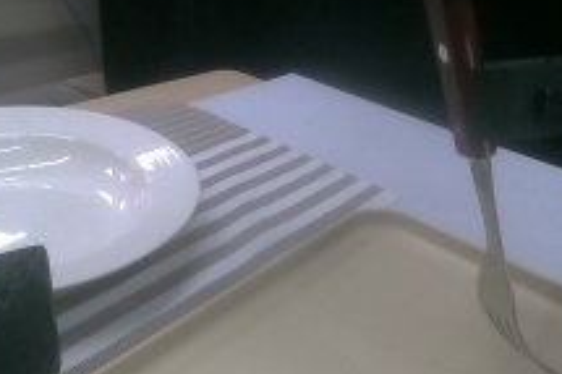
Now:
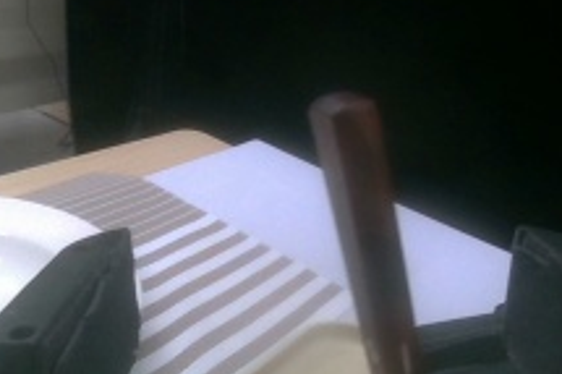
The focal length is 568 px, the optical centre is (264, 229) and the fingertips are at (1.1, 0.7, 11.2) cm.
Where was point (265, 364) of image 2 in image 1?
[316, 240]
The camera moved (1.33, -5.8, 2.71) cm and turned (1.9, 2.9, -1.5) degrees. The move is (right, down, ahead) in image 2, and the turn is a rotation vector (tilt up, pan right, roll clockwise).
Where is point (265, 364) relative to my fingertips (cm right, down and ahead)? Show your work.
In image 1: (316, 240)
Lens distortion: small
Without the rotation = (316, 240) rotated by (-1.9, -2.9, 1.5) degrees = (287, 260)
Parallax in y = 260 - 364 = -104 px
Pixels from centre = 260 - 229 = 31 px
Depth = (focal length * move down - pixels from centre * move ahead) / parallax = (568 * (-5.8) - 31 * 2.71) / (-104) = (-3294.4 - 84.01) / (-104) = -3378.41 / (-104) = 32.5 cm
Right of the camera = (x - centre x) * depth / focal length = (265 - 264) * 32.5 / 568 = 0.1 cm
Down from the camera = (y - centre y) * depth / focal length = (364 - 229) * 32.5 / 568 = 7.7 cm
Offset = (right, down, depth) - fingertips = (0.1, 7.7, 32.5) - (1.1, 0.7, 11.2) = (-1.0, 7.0, 21.3) cm
Between the fingers? no
